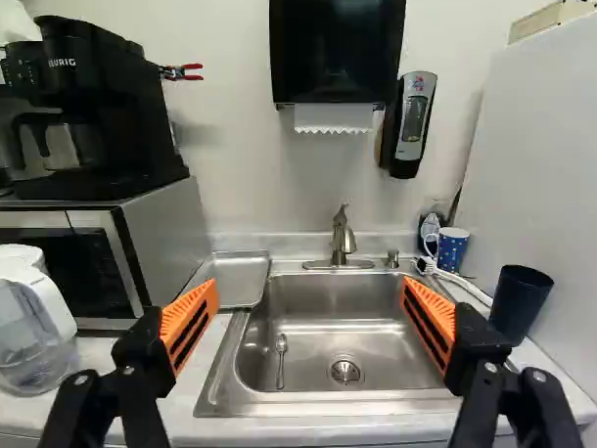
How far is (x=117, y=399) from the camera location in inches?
3.66

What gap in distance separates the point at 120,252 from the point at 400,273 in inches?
30.94

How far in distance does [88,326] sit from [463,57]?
4.073 feet

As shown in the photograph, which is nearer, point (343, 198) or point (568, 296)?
point (568, 296)

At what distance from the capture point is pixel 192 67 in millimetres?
642

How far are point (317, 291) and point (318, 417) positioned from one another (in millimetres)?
438

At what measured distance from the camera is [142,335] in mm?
115

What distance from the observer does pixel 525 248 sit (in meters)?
0.532

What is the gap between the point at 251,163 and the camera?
822 millimetres

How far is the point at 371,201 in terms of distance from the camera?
0.871 meters

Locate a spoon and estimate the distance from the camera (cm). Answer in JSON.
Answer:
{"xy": [280, 359], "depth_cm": 71.8}

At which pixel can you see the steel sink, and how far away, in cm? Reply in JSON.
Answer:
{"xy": [347, 329], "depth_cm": 80.6}

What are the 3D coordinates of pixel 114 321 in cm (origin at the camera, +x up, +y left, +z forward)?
(-22.3, 42.0, 53.6)

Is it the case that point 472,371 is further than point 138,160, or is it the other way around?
point 138,160

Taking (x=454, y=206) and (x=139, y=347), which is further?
(x=454, y=206)

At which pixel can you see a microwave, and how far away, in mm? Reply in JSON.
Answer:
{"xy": [113, 259], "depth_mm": 478}

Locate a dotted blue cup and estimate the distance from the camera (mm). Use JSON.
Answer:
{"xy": [451, 249], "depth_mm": 734}

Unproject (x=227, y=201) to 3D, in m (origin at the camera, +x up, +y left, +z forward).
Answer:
(0.080, 0.260, 0.871)

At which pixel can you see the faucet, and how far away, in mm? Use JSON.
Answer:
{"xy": [342, 238], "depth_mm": 764}

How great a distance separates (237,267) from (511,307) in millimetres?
784

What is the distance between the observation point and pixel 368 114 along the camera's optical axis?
1.982 ft

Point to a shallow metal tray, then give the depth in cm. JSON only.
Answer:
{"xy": [238, 277], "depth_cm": 79.5}

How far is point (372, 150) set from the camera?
2.642 feet
